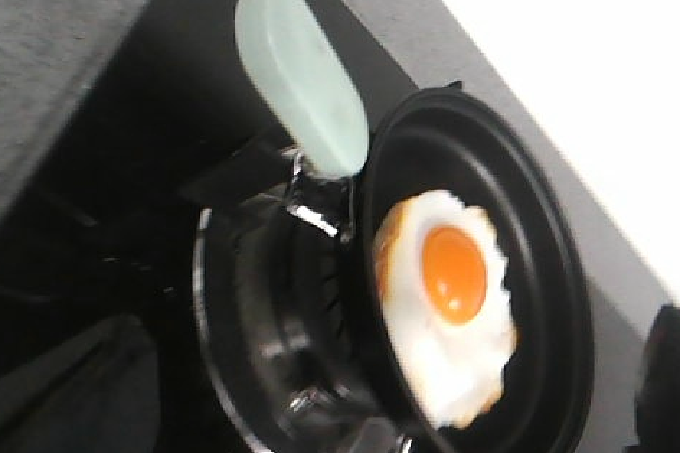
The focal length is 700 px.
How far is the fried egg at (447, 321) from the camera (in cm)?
28.7
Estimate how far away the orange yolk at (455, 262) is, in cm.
29.9
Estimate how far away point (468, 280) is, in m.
0.29
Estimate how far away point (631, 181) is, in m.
0.64
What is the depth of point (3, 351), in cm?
21.9
